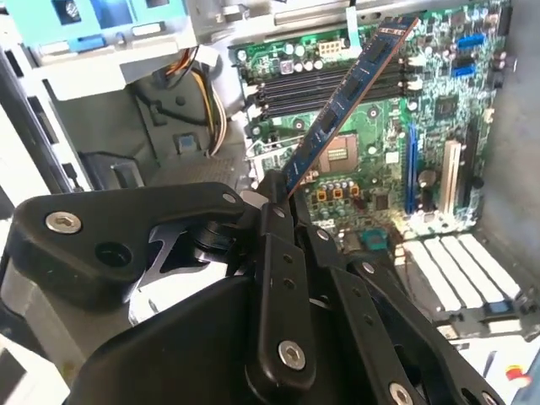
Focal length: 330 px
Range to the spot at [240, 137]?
The spot at [240, 137] sits about 13.9 inches away.
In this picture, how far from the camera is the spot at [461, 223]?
15.4 inches from the camera.
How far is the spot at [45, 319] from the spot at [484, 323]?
About 13.0 inches apart.
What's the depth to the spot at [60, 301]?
2.5 inches from the camera.
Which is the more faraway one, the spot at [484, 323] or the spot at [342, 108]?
Probably the spot at [484, 323].
